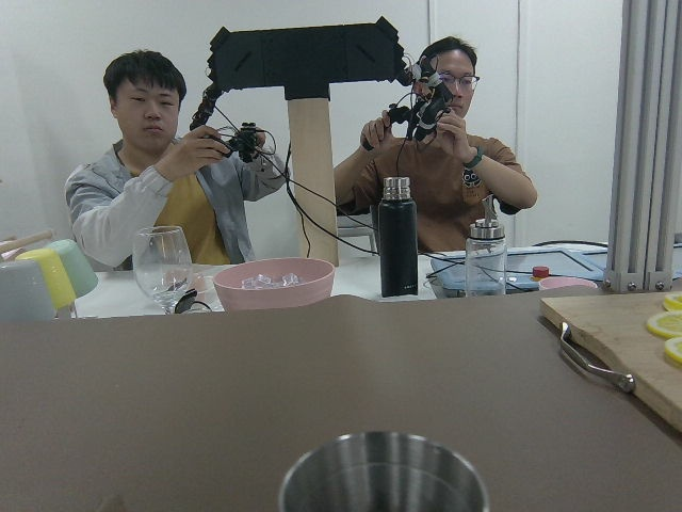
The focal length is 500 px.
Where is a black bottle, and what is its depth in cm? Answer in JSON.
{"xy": [396, 207], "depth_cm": 89.0}
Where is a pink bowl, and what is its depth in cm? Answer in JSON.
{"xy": [245, 271], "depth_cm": 86.1}
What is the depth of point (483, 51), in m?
2.36
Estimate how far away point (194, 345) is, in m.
0.51
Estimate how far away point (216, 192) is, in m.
1.47
